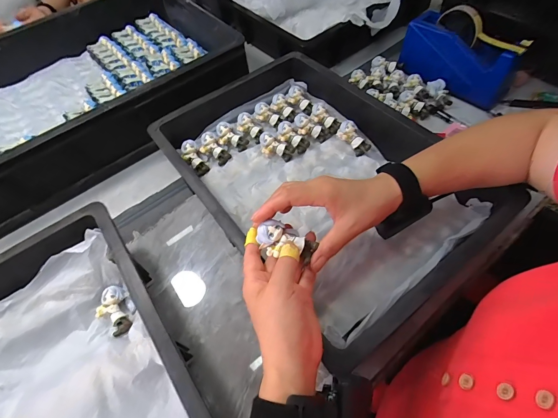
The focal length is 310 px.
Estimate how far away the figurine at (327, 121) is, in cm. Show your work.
Edges: (312, 107), (337, 130)
Actual size ≈ 6.1 cm
Size in the image = √((337 - 312)² + (130 - 107)²) = 34 px
Distance = focal length · actual size / size in the image = 310 · 6.1 / 34 = 55.6 cm
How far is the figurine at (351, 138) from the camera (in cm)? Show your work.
Edges: (340, 123), (367, 151)
Actual size ≈ 6.5 cm
Size in the image = √((367 - 340)² + (151 - 123)²) = 39 px
Distance = focal length · actual size / size in the image = 310 · 6.5 / 39 = 51.7 cm
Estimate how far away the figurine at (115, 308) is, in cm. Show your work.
Edges: (115, 285), (115, 337)
Actual size ≈ 6.9 cm
Size in the image = 337 - 285 = 52 px
Distance = focal length · actual size / size in the image = 310 · 6.9 / 52 = 41.1 cm
